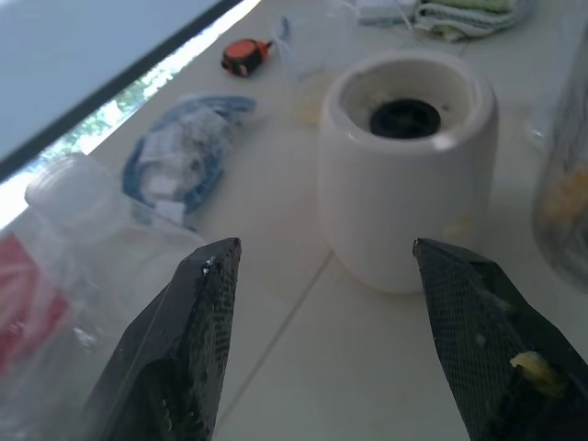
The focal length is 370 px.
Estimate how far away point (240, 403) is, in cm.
27.8
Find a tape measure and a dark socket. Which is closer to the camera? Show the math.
Tape measure: at (244, 57), depth ~ 51.7 cm
Dark socket: at (404, 117), depth ~ 24.2 cm
Comparison: 24.2 < 51.7
Closer: dark socket
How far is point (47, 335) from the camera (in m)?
0.274
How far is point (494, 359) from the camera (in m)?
0.063
